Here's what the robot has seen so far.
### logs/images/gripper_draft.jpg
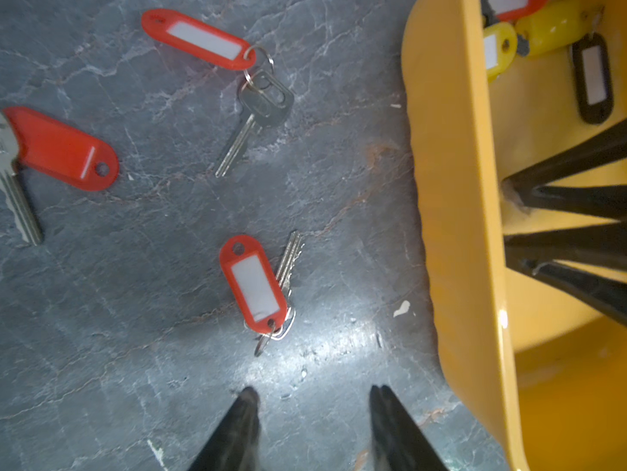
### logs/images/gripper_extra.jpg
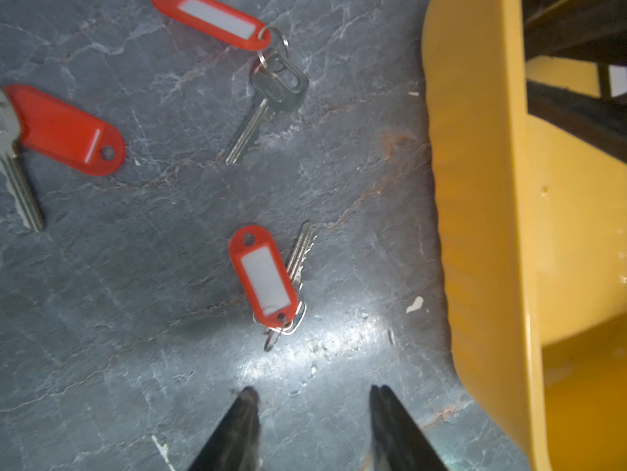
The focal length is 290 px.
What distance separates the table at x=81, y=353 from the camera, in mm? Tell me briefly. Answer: I'd estimate 131 mm.
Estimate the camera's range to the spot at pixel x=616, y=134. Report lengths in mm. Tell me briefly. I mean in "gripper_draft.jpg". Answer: Around 116 mm.
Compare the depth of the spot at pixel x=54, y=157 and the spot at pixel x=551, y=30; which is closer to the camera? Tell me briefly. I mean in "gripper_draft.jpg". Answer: The spot at pixel x=54, y=157 sits closer.
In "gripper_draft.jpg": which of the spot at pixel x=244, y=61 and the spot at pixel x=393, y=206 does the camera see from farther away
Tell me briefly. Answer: The spot at pixel x=393, y=206 sits farther back.
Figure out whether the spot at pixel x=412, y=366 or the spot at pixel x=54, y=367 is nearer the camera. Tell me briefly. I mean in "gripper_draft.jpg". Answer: It looks like the spot at pixel x=54, y=367 is nearer.
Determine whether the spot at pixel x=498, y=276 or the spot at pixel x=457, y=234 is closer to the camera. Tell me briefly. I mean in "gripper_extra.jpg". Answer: It's the spot at pixel x=498, y=276.
